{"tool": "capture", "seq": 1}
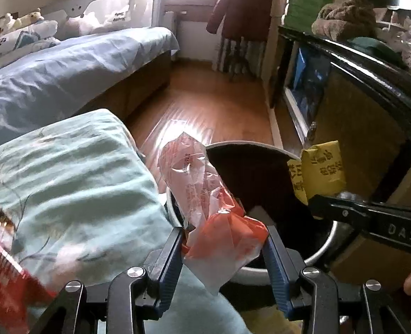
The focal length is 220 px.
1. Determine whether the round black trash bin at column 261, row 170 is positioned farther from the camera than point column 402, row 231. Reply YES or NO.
YES
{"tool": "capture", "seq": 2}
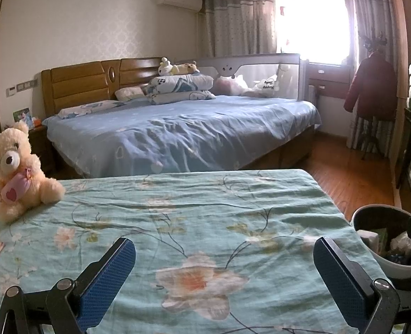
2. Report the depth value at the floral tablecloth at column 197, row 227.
34.6 centimeters
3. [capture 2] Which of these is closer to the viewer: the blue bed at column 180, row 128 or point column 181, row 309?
Point column 181, row 309
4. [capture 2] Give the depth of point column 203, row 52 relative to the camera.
331.2 centimeters
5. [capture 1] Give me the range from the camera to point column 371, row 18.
53.6 centimeters
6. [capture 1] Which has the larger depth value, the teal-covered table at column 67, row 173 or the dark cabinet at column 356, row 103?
The dark cabinet
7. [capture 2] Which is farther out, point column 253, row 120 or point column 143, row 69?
Point column 143, row 69
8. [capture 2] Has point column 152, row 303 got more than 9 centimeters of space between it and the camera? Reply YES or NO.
YES
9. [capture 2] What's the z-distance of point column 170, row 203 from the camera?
41.4 centimeters
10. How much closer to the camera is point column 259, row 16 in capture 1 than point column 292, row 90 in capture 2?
30.8 centimeters
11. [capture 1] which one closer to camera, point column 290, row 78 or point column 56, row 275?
Point column 56, row 275
